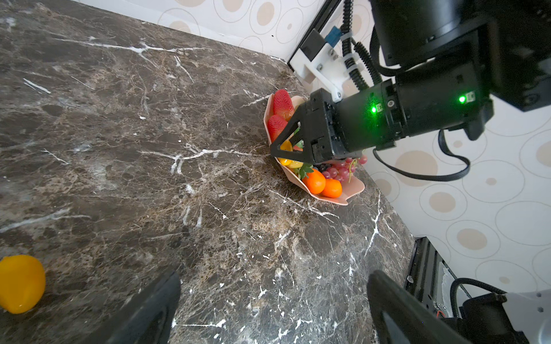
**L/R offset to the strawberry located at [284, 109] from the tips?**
2.5 cm right

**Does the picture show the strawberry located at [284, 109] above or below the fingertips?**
above

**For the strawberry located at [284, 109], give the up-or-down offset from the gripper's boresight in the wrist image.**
2.3 cm up

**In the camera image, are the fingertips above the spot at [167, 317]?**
yes

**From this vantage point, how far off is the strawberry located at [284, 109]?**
approximately 36.1 cm

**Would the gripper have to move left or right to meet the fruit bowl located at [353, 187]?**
right

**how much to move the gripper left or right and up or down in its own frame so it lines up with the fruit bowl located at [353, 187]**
16.6 cm right; 11.4 cm down

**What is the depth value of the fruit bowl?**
approximately 39.2 cm

